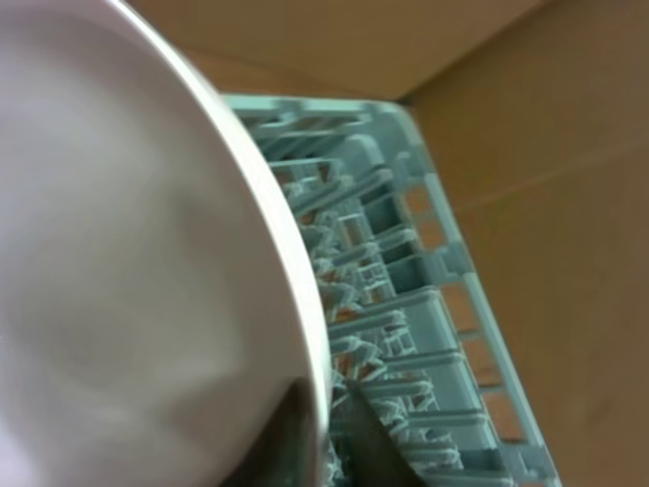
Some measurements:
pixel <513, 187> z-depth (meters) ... 0.514
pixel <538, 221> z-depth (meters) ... 0.499
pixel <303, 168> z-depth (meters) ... 0.381
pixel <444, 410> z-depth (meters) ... 0.381
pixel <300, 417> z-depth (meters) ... 0.077
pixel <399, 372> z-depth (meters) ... 0.384
